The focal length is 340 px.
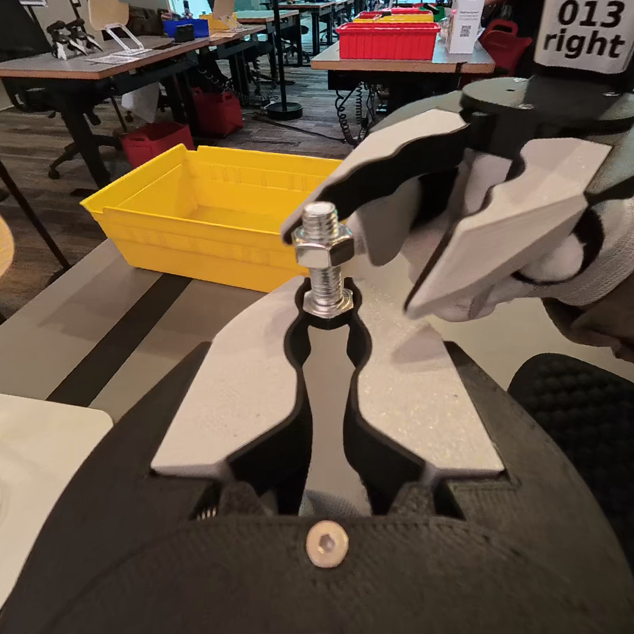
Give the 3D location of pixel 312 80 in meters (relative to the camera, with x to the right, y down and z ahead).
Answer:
(-0.043, -3.345, 4.689)

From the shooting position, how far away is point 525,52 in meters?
1.801

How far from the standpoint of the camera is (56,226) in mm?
2064

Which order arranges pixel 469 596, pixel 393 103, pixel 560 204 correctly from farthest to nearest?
pixel 393 103, pixel 560 204, pixel 469 596

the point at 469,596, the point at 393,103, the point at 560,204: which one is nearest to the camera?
the point at 469,596

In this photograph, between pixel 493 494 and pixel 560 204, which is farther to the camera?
pixel 560 204

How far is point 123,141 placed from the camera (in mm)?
2320

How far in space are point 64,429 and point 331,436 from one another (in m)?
0.246

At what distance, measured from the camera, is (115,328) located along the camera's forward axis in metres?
0.413

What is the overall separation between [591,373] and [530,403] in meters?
0.075

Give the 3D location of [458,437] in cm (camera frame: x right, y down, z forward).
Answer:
(2.9, 2.4, 6.8)

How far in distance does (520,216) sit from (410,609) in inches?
3.59

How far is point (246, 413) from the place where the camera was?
74 millimetres

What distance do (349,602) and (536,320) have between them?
1.426 ft

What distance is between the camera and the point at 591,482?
0.244m

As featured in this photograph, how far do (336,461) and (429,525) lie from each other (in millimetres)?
257

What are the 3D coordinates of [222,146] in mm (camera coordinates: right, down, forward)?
(-817, -1510, 2969)

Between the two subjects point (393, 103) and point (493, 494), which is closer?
point (493, 494)

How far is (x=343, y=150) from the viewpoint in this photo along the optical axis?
2.767 m

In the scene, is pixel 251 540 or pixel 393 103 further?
pixel 393 103

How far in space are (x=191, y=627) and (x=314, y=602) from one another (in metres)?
0.015

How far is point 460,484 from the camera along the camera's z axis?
0.197 feet

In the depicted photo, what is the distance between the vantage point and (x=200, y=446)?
6.8cm
